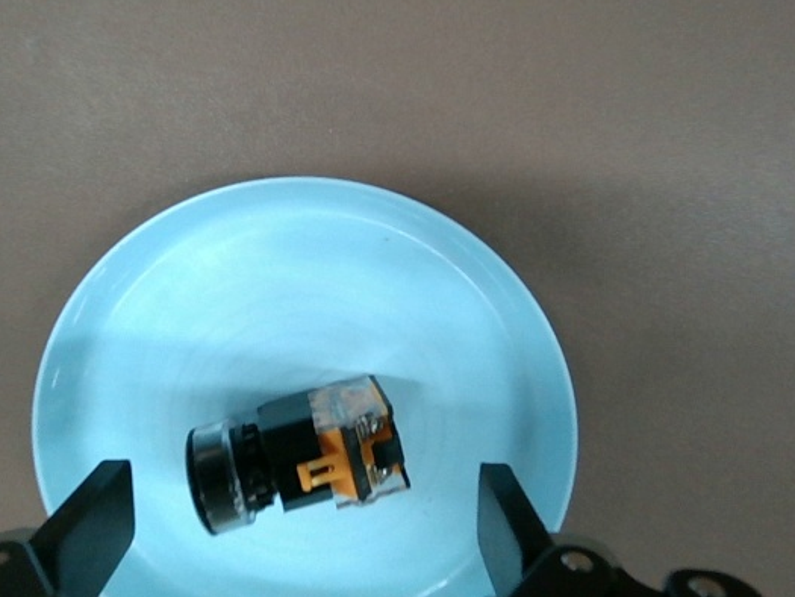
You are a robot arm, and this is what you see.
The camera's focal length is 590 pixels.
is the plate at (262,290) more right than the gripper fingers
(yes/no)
No
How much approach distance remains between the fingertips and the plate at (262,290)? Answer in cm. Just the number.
4.3
